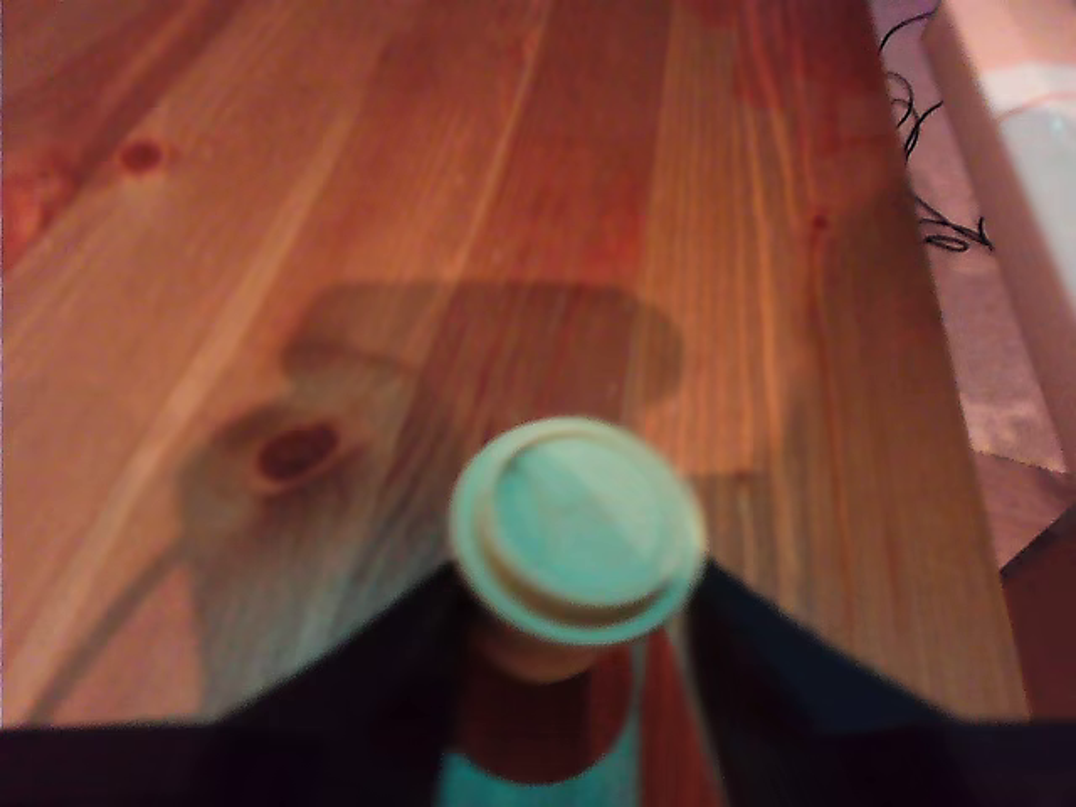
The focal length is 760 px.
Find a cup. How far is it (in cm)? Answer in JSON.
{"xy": [577, 530], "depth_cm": 10.3}
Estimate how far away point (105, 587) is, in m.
0.13
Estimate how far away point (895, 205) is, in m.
0.24
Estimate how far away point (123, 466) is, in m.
0.15
